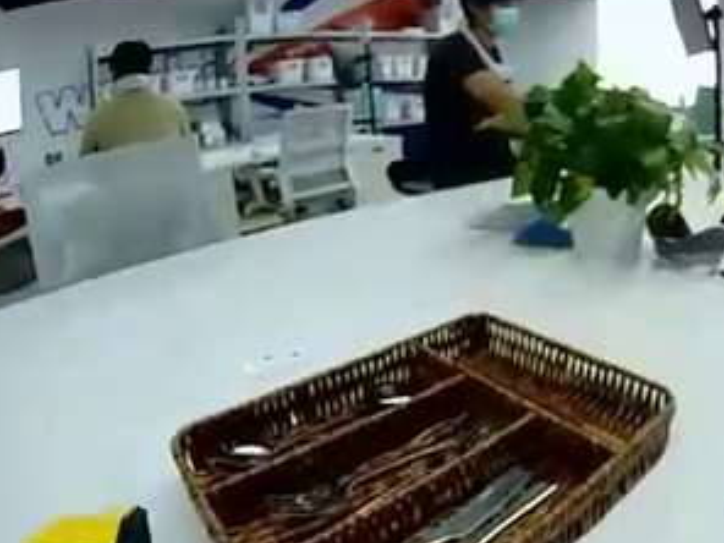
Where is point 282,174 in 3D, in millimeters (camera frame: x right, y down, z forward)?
(-444, -533, 2809)

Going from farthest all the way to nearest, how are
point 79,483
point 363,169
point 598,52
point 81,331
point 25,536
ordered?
point 598,52 > point 363,169 > point 81,331 > point 79,483 > point 25,536

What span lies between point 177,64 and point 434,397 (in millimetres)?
5318

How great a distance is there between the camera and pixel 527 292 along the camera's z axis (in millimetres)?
724

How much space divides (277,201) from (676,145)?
2.599 m

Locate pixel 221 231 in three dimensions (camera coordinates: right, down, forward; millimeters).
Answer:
(-340, -98, 1213)

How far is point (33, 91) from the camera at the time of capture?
4244 millimetres

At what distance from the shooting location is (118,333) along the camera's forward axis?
2.339ft

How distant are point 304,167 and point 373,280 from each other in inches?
84.83

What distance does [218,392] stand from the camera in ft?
1.775

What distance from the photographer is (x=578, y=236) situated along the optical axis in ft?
2.825

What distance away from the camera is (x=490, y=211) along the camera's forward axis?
119.3cm

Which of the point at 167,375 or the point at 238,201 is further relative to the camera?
the point at 238,201

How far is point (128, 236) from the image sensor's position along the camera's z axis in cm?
109.6

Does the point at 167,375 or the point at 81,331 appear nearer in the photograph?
the point at 167,375

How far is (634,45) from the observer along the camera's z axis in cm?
456.6

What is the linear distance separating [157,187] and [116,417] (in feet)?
2.463

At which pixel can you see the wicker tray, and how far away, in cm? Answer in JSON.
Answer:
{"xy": [426, 490], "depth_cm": 33.0}
